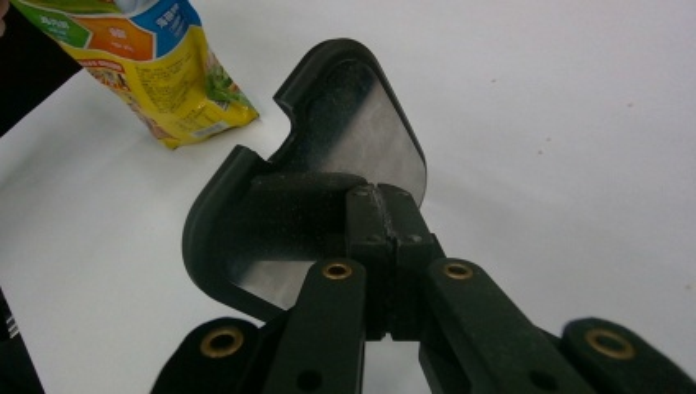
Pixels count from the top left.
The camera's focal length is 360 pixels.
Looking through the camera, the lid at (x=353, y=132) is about 144 mm away.
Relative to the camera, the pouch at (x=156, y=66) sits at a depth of 239 mm.
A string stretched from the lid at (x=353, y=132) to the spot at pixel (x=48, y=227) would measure 350 mm.
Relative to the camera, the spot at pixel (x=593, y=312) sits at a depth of 179 mm.
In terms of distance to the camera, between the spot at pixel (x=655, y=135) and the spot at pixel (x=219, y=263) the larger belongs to the spot at pixel (x=655, y=135).
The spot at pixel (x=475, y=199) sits 225 mm from the camera.
